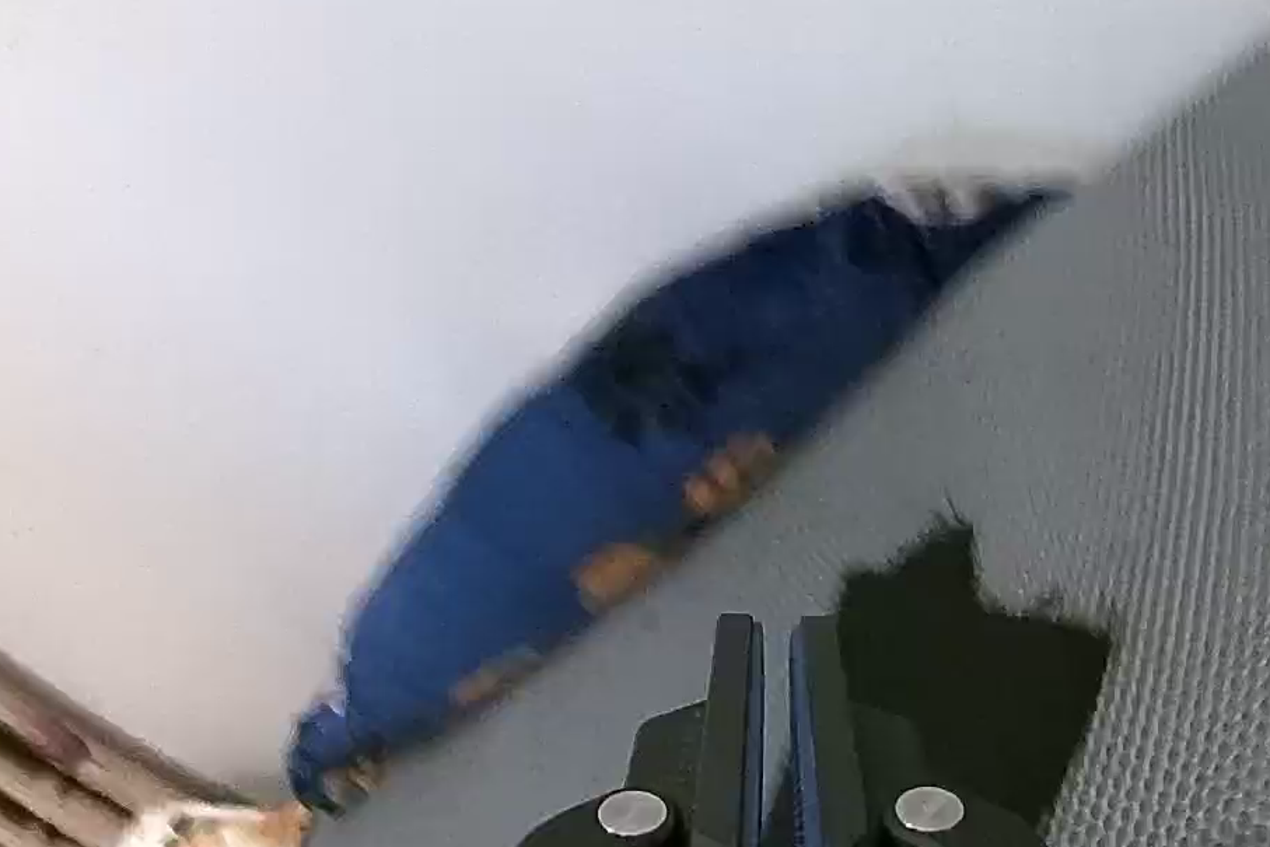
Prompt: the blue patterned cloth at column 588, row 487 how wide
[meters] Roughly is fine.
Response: 0.12 meters

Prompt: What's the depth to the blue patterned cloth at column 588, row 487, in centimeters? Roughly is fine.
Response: 47 centimeters

